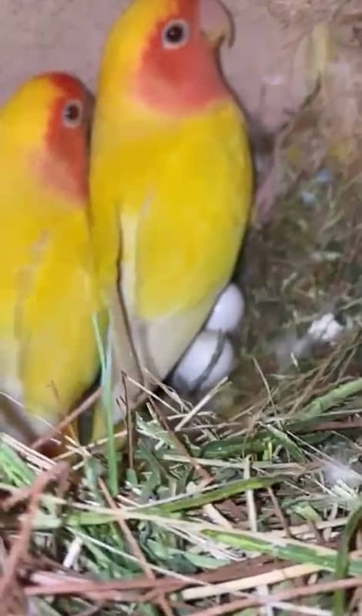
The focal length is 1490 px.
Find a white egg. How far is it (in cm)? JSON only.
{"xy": [204, 361], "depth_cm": 43.6}
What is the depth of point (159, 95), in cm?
42.2
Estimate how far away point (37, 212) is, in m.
0.414
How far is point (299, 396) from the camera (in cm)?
41.2
